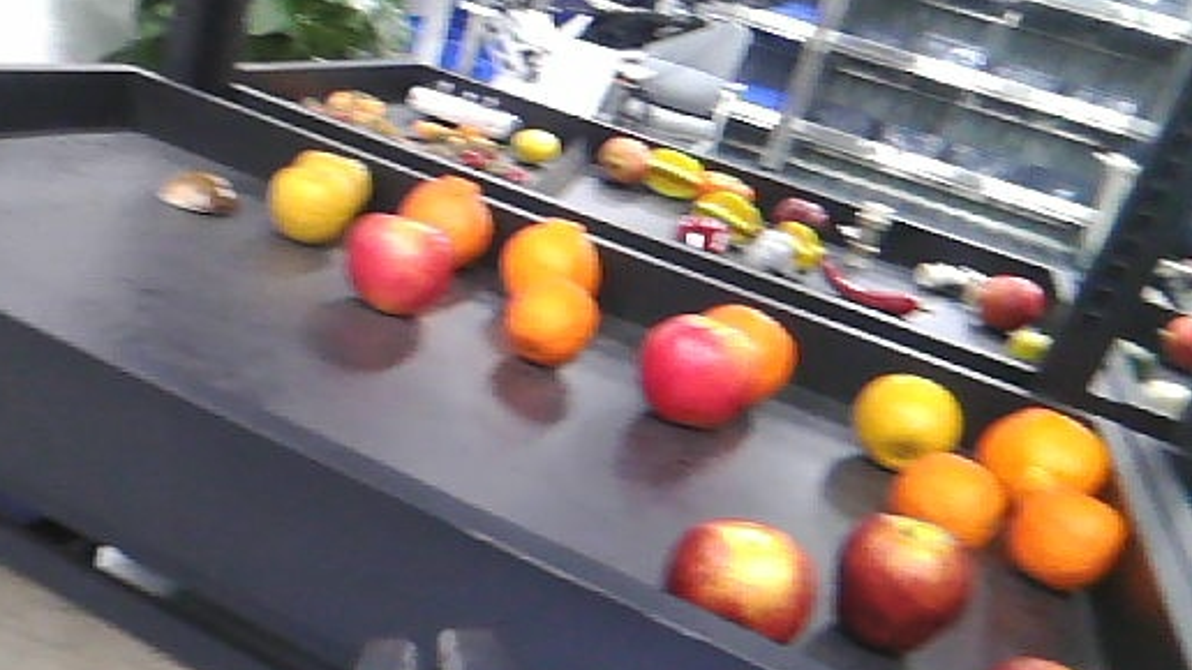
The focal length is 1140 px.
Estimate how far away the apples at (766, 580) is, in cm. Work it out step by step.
Actual size ≈ 7.4 cm
Edge pixels: (679, 542), (814, 602)
Size in pixels = sqrt((814 - 679)^2 + (602 - 542)^2) = 148 px
Depth = focal length * actual size / size in pixels = 1140 * 7.4 / 148 = 57.0 cm
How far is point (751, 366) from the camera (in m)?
0.949
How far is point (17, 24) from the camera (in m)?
2.801
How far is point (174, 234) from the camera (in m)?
1.082
